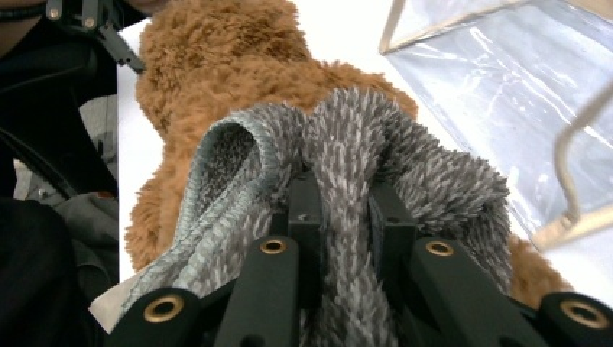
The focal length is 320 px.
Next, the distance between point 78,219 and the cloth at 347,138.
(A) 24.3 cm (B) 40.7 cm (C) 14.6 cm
(B) 40.7 cm
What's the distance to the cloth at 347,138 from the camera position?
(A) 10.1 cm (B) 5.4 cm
(A) 10.1 cm
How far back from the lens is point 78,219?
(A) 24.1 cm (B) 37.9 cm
(B) 37.9 cm
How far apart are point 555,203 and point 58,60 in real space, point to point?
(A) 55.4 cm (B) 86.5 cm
(A) 55.4 cm
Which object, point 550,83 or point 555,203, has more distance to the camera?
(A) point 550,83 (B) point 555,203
(A) point 550,83
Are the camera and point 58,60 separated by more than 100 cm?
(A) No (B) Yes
(A) No
